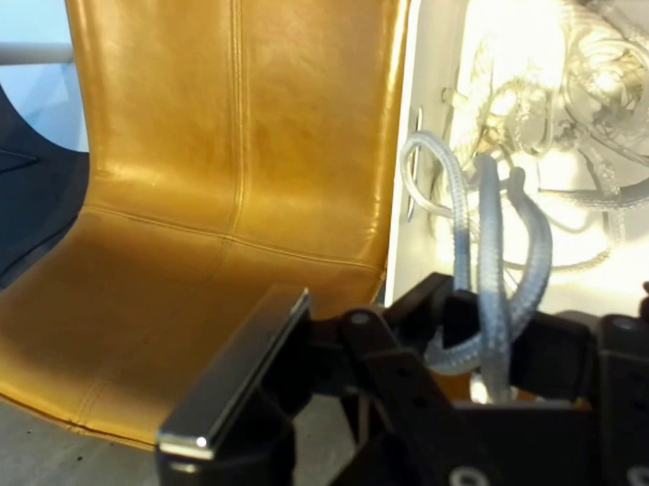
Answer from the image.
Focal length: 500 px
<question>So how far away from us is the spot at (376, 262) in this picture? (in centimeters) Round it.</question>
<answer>56 centimeters</answer>
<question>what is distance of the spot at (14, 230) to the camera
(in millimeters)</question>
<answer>1852 millimeters</answer>
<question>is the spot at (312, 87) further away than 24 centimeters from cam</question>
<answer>yes</answer>
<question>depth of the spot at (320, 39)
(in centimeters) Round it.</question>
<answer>52 centimeters</answer>
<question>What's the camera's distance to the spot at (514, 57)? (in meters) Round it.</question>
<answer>0.43 meters</answer>
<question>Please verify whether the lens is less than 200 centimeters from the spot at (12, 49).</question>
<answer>yes</answer>
